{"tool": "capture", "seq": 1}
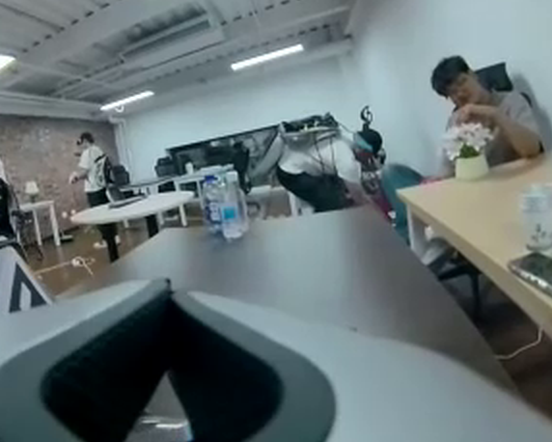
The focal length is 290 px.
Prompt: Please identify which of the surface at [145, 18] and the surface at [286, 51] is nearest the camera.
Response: surface at [145, 18]

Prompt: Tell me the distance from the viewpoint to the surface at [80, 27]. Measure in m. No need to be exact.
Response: 2.4

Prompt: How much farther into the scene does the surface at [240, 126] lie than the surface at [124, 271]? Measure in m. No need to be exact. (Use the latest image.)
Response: 3.9

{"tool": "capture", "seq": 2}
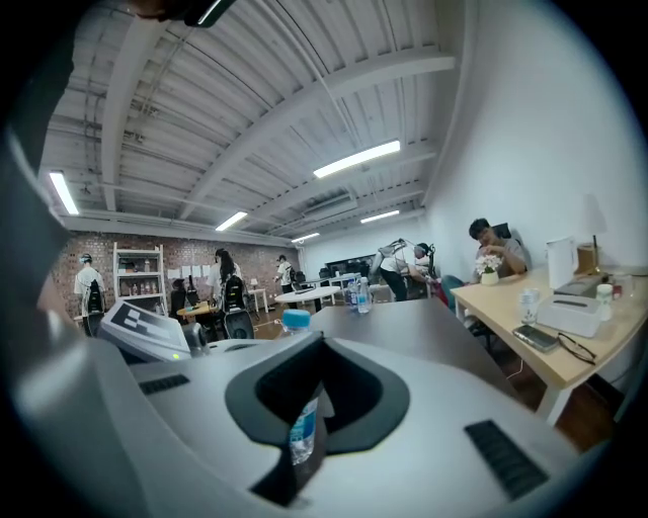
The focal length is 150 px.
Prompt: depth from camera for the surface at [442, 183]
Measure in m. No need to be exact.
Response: 2.6

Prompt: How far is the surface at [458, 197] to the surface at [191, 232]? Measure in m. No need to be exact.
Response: 6.1

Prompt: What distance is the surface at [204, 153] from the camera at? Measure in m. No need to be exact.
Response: 1.7

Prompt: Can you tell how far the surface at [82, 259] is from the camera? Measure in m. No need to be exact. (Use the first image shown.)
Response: 3.2

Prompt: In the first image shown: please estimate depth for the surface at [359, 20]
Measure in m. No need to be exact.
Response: 3.9

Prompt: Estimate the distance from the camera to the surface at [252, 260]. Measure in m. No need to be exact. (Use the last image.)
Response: 4.9

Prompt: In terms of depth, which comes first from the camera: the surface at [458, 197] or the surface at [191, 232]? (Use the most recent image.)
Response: surface at [458, 197]

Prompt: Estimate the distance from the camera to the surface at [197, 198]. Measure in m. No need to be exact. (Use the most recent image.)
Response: 2.3

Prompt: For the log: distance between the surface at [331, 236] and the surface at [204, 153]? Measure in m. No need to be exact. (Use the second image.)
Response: 3.9

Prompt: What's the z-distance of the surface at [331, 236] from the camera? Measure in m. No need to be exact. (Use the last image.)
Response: 4.9

